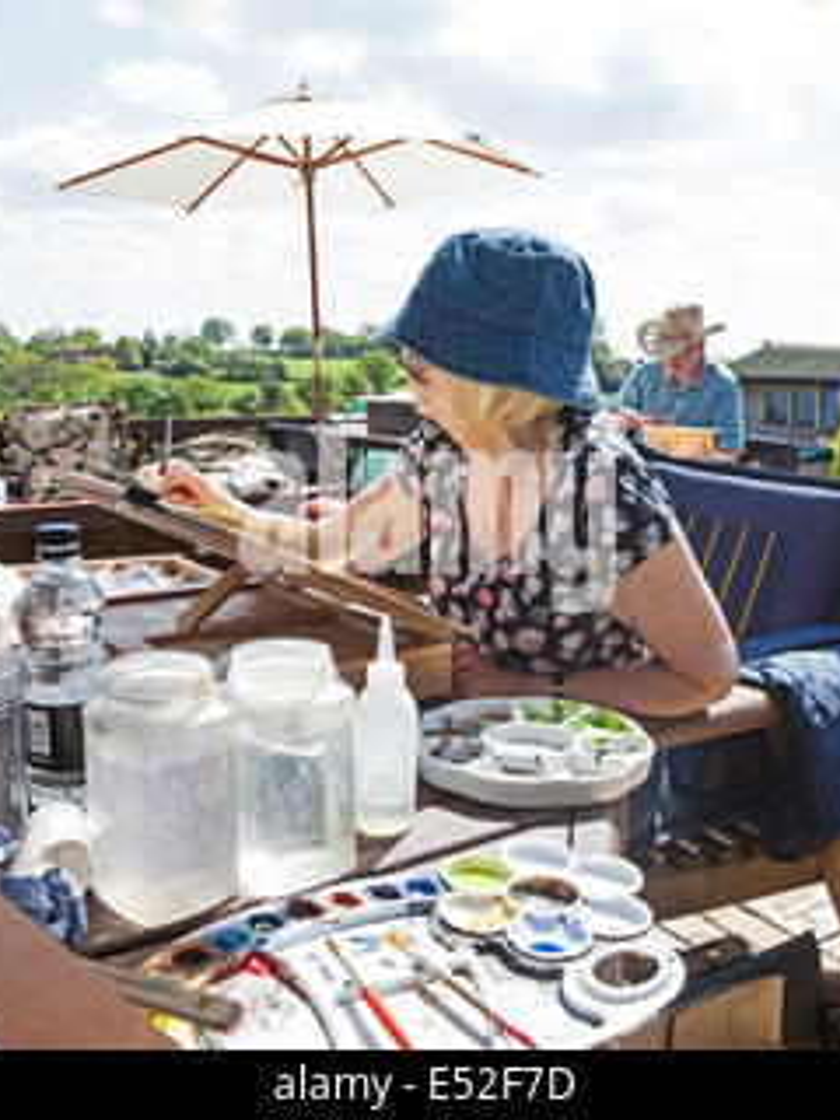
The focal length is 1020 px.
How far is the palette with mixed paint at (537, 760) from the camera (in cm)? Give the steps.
Edge pixels: (417, 753), (655, 753)
Real span ≈ 27.9 cm
Span in the image = 655 - 417 = 238 px
Distance = focal length × real span / span in the image = 1020 × 27.9 / 238 = 119.6 cm
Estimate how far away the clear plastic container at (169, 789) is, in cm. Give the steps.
Edge pixels: (156, 650), (163, 927)
Real span ≈ 23.1 cm
Span in the image = √((163 - 156)² + (927 - 650)²) = 277 px
Distance = focal length × real span / span in the image = 1020 × 23.1 / 277 = 85.1 cm
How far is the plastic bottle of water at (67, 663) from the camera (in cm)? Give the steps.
Edge pixels: (57, 522), (76, 802)
Real span ≈ 34.5 cm
Span in the image = √((76 - 57)² + (802 - 522)²) = 281 px
Distance = focal length × real span / span in the image = 1020 × 34.5 / 281 = 125.2 cm
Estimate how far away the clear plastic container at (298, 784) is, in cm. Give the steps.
Edge pixels: (284, 638), (302, 892)
Real span ≈ 22.9 cm
Span in the image = √((302 - 284)² + (892 - 638)²) = 255 px
Distance = focal length × real span / span in the image = 1020 × 22.9 / 255 = 91.6 cm
